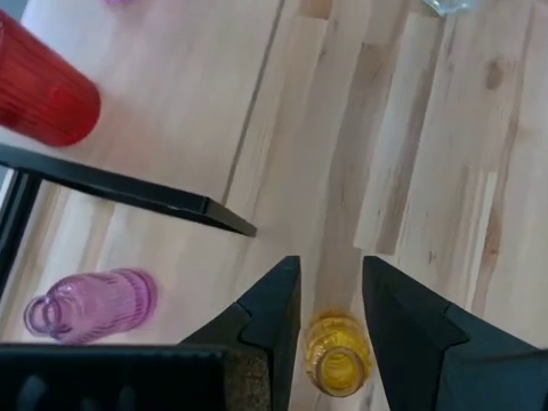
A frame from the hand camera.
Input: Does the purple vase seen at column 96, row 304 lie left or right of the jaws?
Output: left
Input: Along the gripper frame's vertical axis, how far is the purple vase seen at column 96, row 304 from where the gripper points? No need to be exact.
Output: down by 128 mm
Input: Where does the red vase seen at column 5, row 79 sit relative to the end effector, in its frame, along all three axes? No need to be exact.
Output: left by 172 mm, up by 54 mm, forward by 113 mm
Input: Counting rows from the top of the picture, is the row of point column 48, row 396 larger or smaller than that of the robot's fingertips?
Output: larger
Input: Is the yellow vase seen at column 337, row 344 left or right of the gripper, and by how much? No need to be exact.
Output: right by 16 mm
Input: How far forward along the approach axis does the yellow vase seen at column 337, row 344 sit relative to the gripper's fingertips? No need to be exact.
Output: 136 mm
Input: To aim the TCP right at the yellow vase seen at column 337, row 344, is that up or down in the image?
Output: down
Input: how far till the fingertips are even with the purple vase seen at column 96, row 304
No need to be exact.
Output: 169 mm
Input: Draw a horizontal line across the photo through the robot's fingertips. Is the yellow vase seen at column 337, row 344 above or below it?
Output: below
